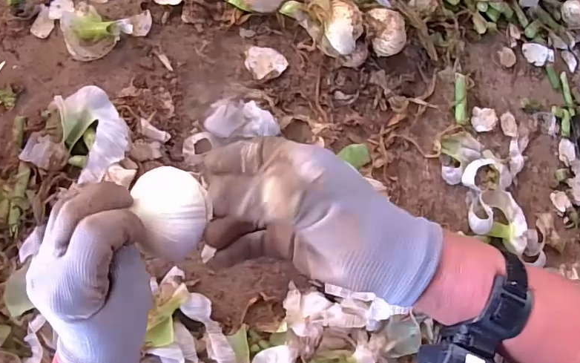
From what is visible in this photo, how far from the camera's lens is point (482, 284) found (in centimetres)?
26.3

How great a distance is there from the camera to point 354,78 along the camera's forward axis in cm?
51.4

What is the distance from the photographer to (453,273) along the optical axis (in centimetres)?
26.2

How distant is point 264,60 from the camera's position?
0.504m

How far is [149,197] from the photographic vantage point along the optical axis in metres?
0.275

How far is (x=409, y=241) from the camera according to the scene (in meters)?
0.258

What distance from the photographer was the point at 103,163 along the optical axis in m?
0.451

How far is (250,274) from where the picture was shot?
51.8cm

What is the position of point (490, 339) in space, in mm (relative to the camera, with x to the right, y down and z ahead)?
(140, 99, 275)

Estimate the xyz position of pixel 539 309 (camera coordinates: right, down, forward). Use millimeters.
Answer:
(171, 76, 264)

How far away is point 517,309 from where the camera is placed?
261mm
